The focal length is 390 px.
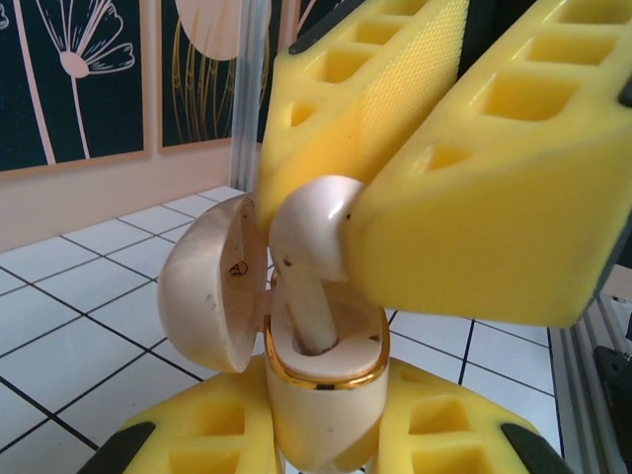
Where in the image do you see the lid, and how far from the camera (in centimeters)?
(209, 286), 5.9 centimeters

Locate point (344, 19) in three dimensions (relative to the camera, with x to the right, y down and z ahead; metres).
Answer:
(0.006, -0.046, 0.081)

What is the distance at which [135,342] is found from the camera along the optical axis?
16.30 inches

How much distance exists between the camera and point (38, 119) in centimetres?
52.2

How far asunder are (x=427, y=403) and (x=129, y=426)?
5.0 centimetres

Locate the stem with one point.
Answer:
[308, 314]

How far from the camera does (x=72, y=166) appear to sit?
1.916 feet

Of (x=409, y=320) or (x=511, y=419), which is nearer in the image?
(x=511, y=419)

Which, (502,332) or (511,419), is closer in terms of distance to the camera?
(511,419)

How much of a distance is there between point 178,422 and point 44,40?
618mm

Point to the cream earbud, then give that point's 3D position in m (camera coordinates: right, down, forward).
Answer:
(314, 230), at (0.000, -0.001, 0.051)

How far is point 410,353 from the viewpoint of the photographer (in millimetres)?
465

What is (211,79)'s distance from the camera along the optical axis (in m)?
0.792

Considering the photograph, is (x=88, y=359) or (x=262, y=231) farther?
(x=88, y=359)

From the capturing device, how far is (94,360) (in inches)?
15.02

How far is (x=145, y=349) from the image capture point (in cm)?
40.7

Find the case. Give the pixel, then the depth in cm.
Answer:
(321, 409), 6.0 cm

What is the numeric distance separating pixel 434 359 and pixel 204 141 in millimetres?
632

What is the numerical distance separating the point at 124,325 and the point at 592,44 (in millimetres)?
473

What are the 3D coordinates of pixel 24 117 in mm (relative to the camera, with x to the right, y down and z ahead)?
(-380, -160, 507)

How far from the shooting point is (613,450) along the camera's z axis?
376mm
